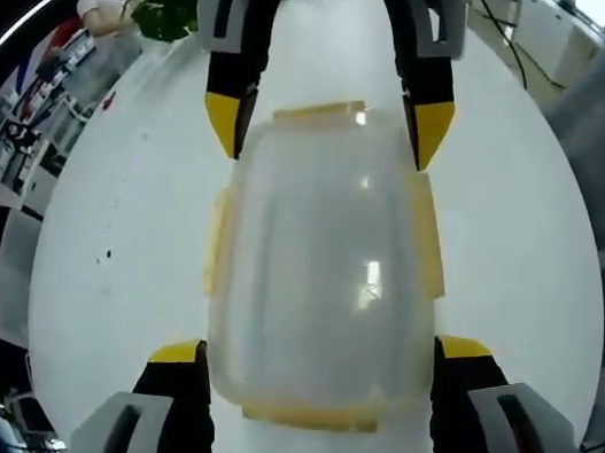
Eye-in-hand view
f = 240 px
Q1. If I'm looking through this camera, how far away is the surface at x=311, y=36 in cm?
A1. 33.7 cm

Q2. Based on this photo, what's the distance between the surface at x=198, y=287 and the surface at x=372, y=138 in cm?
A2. 21.0 cm

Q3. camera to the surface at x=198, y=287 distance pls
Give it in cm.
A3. 20.3 cm

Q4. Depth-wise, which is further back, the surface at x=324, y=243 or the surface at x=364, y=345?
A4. the surface at x=324, y=243

